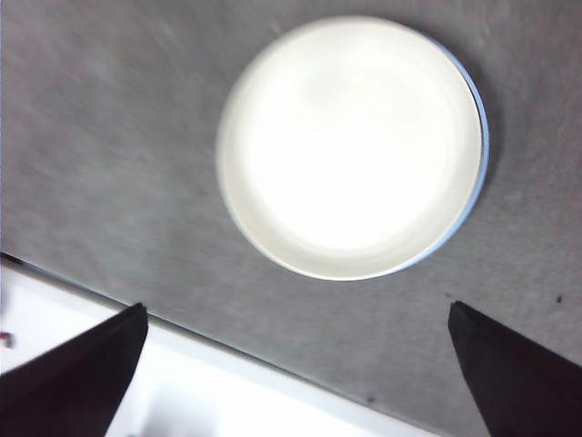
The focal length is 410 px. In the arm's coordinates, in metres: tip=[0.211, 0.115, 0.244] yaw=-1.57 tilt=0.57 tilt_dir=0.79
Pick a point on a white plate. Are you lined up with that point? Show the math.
White plate: pixel (352, 150)
Spot straight below the gripper: (409, 263)
Error right in the image ≈ -0.050 m
Error up in the image ≈ 0.090 m
Image right, in the arm's axes = (cos(yaw), sin(yaw)) = (cos(-1.57), sin(-1.57)) = (0.001, -1.000)
Image up, in the arm's axes = (-sin(yaw), cos(yaw)) = (1.000, 0.001)
Move = error right * image right + error up * image up = -0.050 * (0.001, -1.000) + 0.090 * (1.000, 0.001) = (0.090, 0.050) m
Goal = tip + move = (0.211, 0.115) + (0.090, 0.050) = (0.301, 0.165) m
Distance to move = sqrt(0.090^2 + 0.050^2) = 0.103 m
Lined up (within 0.02 m)? 0.103 >= 0.02, so no
